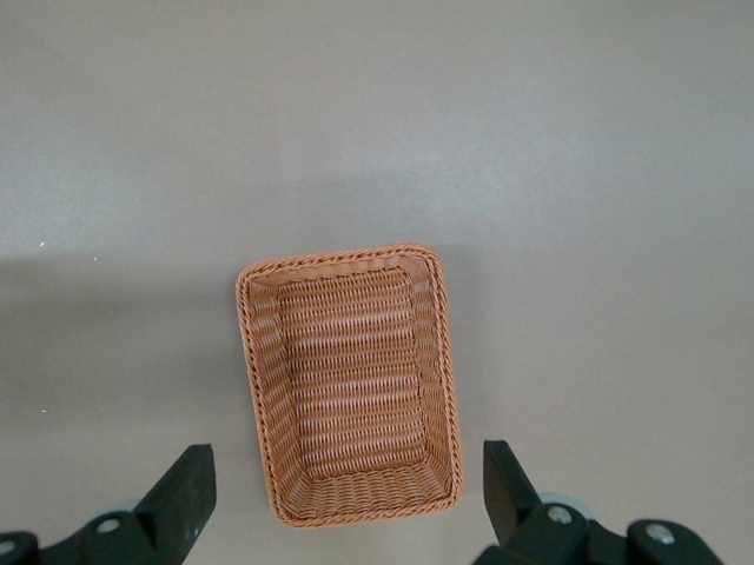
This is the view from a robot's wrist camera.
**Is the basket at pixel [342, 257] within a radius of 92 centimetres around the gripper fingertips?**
yes

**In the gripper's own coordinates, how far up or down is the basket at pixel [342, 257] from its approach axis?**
up: 4.8 centimetres

